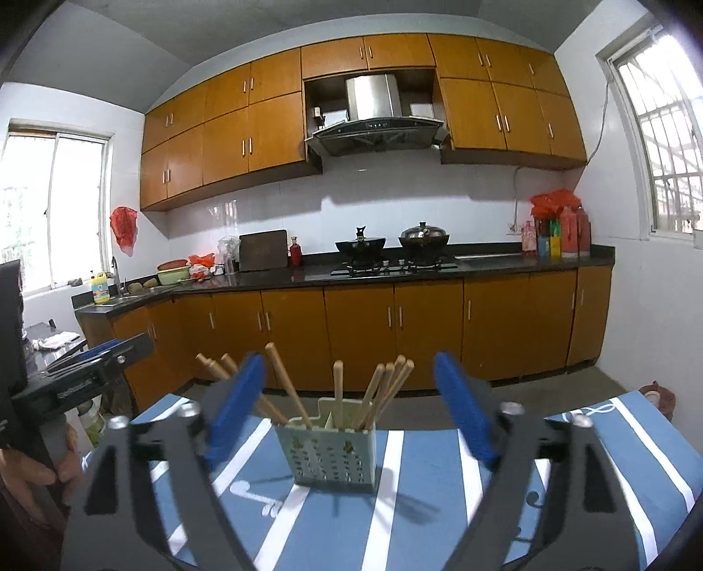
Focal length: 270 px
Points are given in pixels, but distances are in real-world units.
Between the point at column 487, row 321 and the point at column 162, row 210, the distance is 2.81 m.
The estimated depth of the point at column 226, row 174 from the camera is 1.63 m.
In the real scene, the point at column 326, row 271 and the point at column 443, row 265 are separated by 0.71 m, point to point.
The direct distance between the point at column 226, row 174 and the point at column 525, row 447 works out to 2.00 m.
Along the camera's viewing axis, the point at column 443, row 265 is 1.50 m out.
